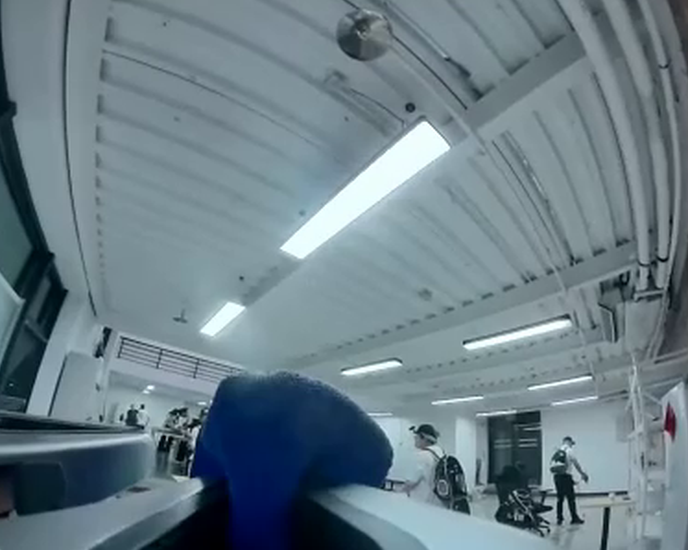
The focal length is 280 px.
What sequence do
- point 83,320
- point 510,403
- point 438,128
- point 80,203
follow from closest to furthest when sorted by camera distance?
point 438,128 → point 80,203 → point 83,320 → point 510,403

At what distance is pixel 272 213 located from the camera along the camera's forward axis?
197.6 cm

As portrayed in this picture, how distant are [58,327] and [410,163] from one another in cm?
359.6

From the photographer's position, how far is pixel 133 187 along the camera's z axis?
1.632 m

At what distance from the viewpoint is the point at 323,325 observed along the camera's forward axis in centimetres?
366.5

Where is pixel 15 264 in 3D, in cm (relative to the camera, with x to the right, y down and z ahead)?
(-255.6, -25.9, 127.1)

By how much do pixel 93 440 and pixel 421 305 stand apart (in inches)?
127.09

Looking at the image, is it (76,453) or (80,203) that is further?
(80,203)

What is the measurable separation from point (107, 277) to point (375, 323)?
133.94 inches

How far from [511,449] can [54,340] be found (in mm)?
7459

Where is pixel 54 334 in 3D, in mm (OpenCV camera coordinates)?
(-3103, 504, 1916)

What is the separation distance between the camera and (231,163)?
1.609m

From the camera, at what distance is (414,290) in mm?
2880

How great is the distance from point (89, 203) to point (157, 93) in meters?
1.156

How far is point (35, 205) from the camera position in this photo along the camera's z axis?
1.268m

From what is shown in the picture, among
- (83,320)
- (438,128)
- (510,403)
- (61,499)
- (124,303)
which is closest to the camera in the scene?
(61,499)

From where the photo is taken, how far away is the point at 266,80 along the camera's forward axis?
123.8cm

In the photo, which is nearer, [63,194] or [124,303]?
[63,194]

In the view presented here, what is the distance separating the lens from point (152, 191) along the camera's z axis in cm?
168.6

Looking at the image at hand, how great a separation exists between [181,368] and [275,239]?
141.18 inches

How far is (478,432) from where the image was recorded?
503.3 centimetres

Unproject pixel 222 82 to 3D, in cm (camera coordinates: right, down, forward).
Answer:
(-53.2, -98.9, 120.2)

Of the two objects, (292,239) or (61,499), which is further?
(292,239)
